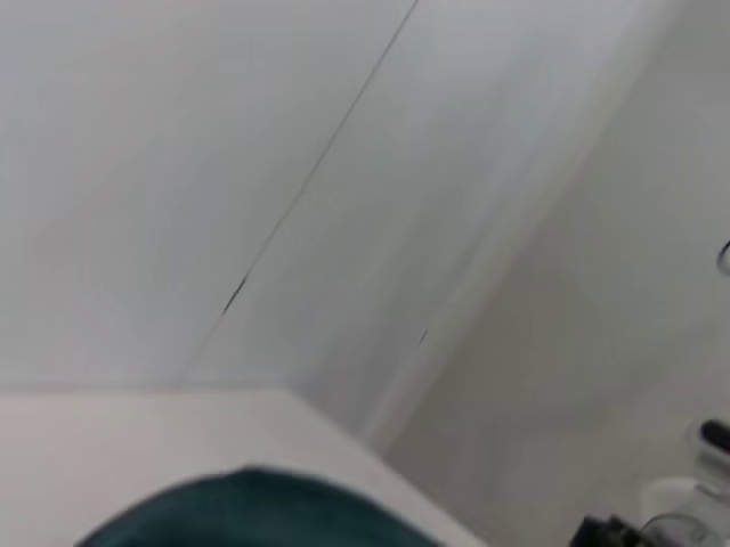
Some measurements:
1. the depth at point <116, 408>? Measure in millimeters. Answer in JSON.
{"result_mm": 619}
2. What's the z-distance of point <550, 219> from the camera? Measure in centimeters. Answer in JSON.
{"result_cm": 173.5}
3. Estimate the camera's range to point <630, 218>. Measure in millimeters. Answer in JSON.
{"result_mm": 1683}
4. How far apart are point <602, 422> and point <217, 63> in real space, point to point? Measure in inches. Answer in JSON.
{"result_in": 55.4}
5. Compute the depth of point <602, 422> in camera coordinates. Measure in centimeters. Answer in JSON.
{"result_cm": 163.8}
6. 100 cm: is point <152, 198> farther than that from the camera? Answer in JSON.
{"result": false}
